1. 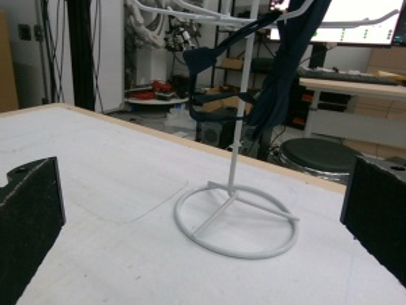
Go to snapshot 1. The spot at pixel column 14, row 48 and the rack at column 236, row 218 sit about 2.49m from each other.
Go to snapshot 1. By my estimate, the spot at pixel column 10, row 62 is 1.79m from the camera.
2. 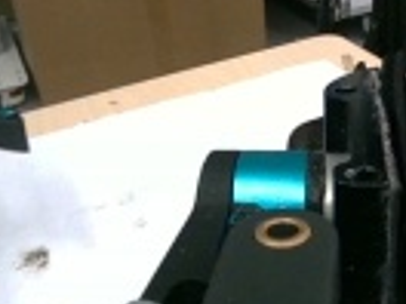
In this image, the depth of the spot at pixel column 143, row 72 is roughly 2.20m.
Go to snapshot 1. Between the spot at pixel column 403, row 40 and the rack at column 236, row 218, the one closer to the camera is the rack at column 236, row 218.
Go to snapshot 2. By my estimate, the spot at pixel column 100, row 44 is 2.11m from the camera.
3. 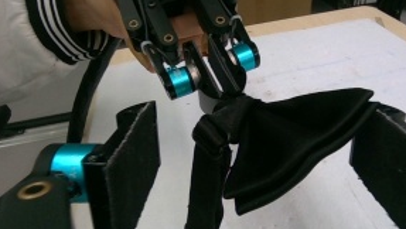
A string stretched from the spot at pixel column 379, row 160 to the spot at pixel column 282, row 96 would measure 0.33m.
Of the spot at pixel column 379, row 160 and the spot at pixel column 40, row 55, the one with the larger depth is the spot at pixel column 40, row 55.
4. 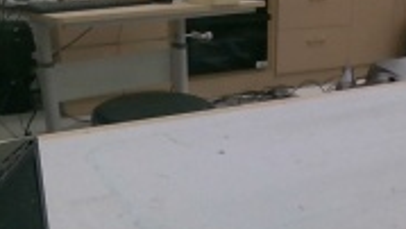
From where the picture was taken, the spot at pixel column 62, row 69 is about 1.82m away.
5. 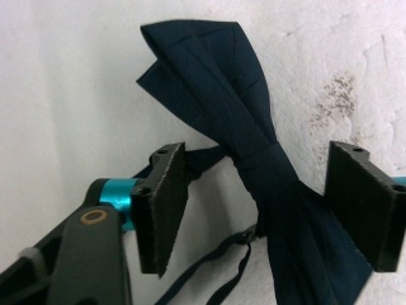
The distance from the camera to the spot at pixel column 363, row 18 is 0.12m.
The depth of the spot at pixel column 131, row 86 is 0.13m.
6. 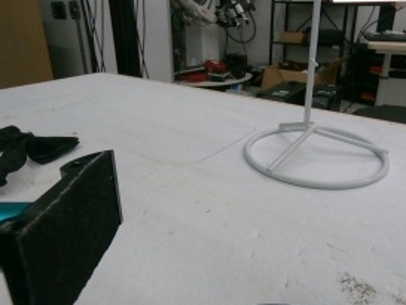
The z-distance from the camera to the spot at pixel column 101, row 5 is 1.53m.
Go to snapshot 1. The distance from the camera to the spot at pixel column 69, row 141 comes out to 0.50m.
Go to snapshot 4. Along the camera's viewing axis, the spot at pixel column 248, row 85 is 2.89m out.
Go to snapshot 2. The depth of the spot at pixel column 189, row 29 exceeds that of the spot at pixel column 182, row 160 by 1.60m.
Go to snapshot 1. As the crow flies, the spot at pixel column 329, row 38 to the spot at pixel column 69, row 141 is 1.50m.
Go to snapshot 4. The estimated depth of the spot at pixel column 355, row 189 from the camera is 0.30m.
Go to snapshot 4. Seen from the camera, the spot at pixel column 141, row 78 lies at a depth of 2.08m.
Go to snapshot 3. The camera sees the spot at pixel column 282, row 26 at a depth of 0.62m.
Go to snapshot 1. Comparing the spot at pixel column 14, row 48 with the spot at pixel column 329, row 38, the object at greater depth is the spot at pixel column 14, row 48.
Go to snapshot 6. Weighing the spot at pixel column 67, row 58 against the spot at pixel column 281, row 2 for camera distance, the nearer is the spot at pixel column 67, row 58.
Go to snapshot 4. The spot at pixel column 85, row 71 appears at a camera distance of 1.89m.
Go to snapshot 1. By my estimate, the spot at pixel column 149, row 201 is 0.35m from the camera.
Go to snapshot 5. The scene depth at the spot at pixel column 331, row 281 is 0.09m.
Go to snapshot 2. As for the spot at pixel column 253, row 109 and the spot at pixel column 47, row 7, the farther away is the spot at pixel column 47, row 7.
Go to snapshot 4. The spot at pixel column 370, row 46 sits 3.17m from the camera.
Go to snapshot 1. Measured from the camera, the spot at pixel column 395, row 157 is 2.22m away.
